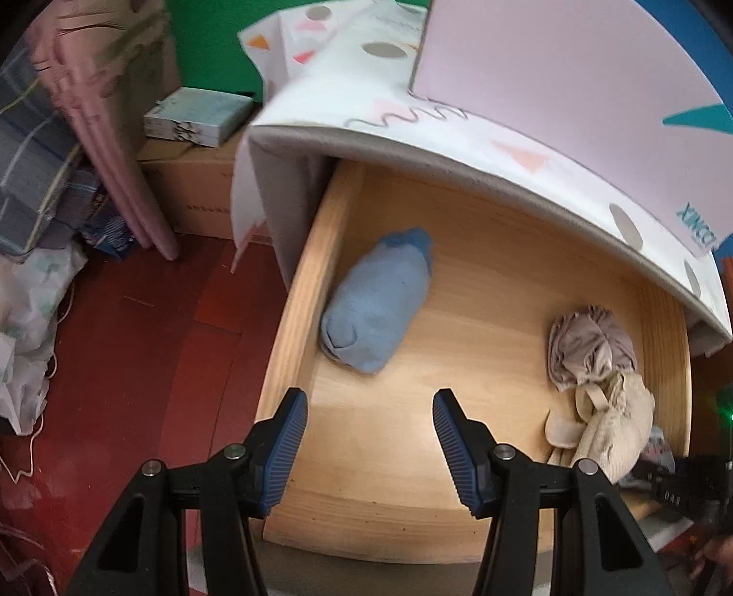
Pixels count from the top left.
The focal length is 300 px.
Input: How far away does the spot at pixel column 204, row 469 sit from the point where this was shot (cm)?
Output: About 6.1 centimeters.
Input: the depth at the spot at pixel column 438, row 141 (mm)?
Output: Around 114 millimeters.
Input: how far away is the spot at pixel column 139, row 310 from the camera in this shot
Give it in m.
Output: That's 0.510 meters.
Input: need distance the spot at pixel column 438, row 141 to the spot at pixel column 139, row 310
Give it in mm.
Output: Somewhere around 665 millimeters.
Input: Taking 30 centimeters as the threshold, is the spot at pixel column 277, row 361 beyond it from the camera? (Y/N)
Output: N
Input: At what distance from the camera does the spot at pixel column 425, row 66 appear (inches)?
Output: Maybe 4.4 inches.
